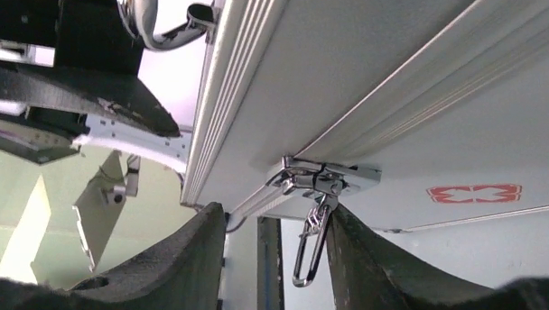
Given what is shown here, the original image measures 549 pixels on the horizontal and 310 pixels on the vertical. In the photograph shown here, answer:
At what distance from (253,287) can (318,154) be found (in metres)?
0.634

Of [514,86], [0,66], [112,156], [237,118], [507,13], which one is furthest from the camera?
[112,156]

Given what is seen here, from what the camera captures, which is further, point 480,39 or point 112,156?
point 112,156

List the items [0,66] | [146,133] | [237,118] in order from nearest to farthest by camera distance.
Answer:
[237,118] < [0,66] < [146,133]

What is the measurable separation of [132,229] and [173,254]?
182.8 cm

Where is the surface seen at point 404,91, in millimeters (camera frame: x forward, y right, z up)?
(91, 30, 15)

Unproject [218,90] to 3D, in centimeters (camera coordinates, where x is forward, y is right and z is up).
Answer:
(10.1, -1.4, 1.7)

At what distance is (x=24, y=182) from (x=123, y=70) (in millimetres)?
1827

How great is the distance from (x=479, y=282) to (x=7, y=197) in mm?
2047

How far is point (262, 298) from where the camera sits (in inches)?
24.52

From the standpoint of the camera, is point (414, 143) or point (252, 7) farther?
point (414, 143)

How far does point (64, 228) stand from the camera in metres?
1.882

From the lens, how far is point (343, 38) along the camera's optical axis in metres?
0.076

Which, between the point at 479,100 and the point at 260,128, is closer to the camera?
the point at 479,100

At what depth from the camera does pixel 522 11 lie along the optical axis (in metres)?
0.066

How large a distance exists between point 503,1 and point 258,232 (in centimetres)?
69.6

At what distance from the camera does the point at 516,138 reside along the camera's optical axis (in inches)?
4.45

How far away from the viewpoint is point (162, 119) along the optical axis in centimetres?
21.1

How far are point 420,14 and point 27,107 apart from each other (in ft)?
1.817

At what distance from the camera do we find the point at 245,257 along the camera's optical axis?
83.5 cm

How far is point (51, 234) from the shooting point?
1886 mm

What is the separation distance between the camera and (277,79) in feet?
0.300

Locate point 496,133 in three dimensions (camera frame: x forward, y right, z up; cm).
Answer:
(11.1, 6.4, 0.6)
